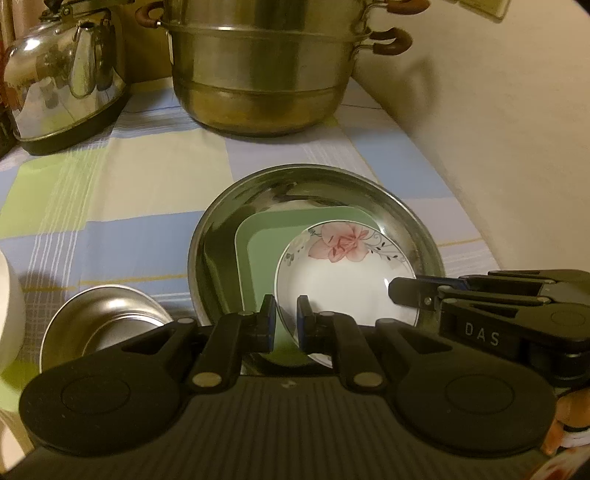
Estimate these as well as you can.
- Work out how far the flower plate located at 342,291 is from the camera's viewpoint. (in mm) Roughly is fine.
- About 187 millimetres
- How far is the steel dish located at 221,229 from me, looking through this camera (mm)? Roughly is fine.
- About 224 millimetres
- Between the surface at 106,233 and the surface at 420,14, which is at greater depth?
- The surface at 420,14
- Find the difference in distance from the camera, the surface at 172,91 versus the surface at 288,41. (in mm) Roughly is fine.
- About 172 millimetres
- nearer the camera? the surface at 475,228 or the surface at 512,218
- The surface at 512,218
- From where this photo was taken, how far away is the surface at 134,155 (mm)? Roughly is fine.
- About 301 millimetres
